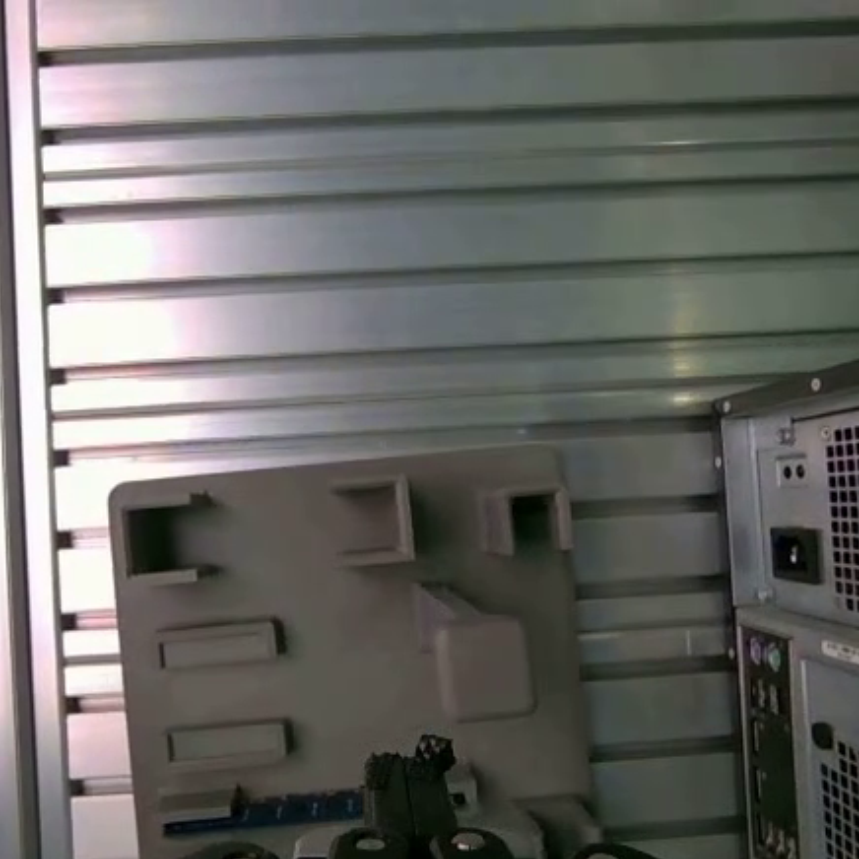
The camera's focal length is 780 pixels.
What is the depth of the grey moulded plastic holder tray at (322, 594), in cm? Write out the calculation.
Actual span ~ 21.8 cm
Edge pixels: (122, 685), (577, 643)
Apparent span = sqrt((577 - 122)**2 + (685 - 643)**2) = 457 px
Distance from the camera = focal length * actual span / apparent span = 780 * 21.8 / 457 = 37.2 cm
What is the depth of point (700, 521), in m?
0.383
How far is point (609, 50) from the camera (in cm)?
38.8
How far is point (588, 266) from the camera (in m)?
0.387
